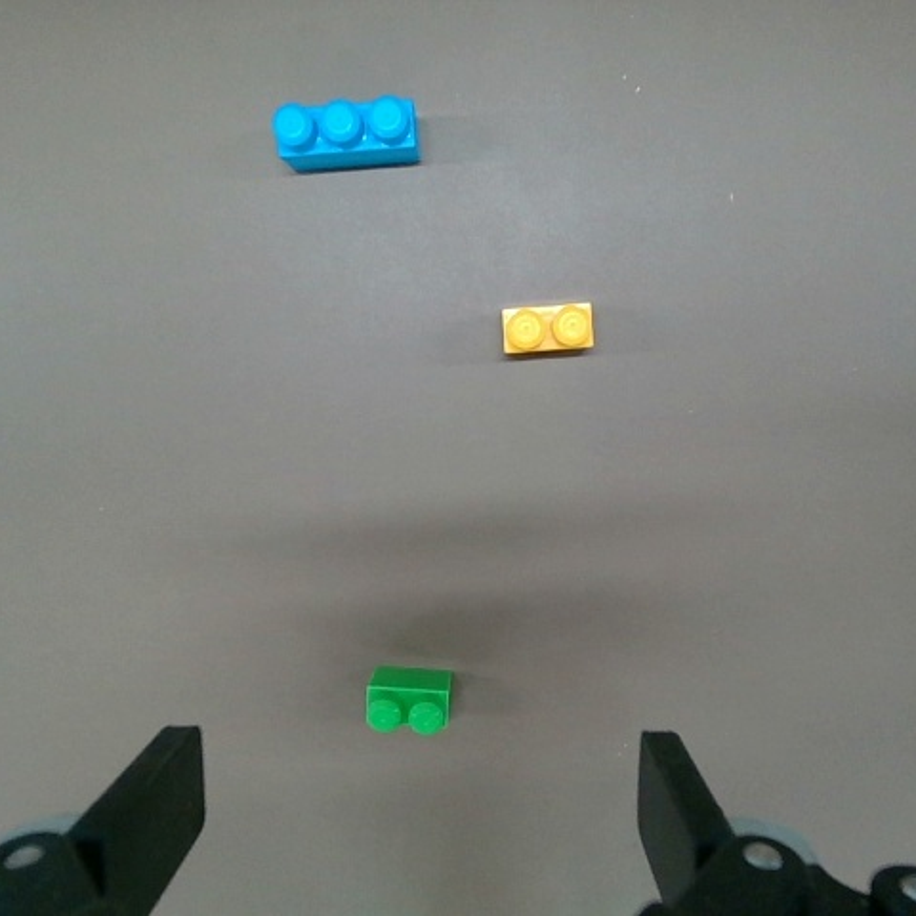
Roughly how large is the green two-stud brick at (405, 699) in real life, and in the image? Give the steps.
Physical span ≈ 6.3 cm
Edge pixels: (366, 698), (448, 702)
Span in pixels = sqrt((448 - 366)^2 + (702 - 698)^2) = 82 px
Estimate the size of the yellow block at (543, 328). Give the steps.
Physical span ≈ 6.1 cm
Edge pixels: (505, 331), (592, 326)
Span in pixels = sqrt((592 - 505)^2 + (331 - 326)^2) = 87 px
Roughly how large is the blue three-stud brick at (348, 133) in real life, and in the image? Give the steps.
Physical span ≈ 9.4 cm
Edge pixels: (276, 139), (417, 128)
Span in pixels = sqrt((417 - 276)^2 + (139 - 128)^2) = 141 px
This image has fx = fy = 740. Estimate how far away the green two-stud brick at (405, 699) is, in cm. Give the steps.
Depth = focal length * physical span / span in pixels = 740 * 6.3 / 82 = 56.9 cm
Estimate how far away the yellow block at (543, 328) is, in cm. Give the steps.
Depth = focal length * physical span / span in pixels = 740 * 6.1 / 87 = 51.9 cm
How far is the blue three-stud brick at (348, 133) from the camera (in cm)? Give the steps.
Depth = focal length * physical span / span in pixels = 740 * 9.4 / 141 = 49.3 cm
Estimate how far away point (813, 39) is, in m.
0.518
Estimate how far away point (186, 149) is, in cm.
54.0
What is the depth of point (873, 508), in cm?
57.1
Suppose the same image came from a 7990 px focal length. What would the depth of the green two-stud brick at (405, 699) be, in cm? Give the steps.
Depth = focal length * physical span / span in pixels = 7990 * 6.3 / 82 = 613.9 cm
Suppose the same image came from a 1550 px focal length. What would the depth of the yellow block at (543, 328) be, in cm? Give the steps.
Depth = focal length * physical span / span in pixels = 1550 * 6.1 / 87 = 108.7 cm
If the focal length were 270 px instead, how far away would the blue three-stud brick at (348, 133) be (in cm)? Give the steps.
Depth = focal length * physical span / span in pixels = 270 * 9.4 / 141 = 18.0 cm
